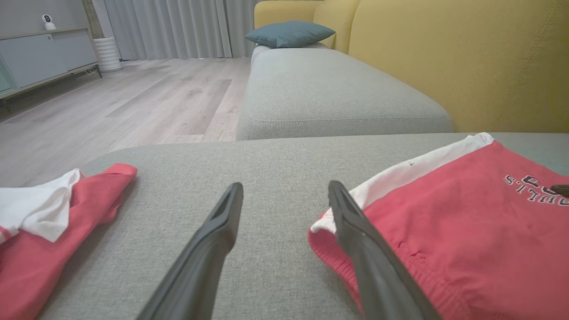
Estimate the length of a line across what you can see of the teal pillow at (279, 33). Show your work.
True span ≈ 65.0 cm
Endpoints: (246, 35), (334, 32)
Apparent span = √((334 − 246)² + (35 − 32)²) = 88 px
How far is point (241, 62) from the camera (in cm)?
300.7
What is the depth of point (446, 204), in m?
0.165
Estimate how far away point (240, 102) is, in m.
1.644
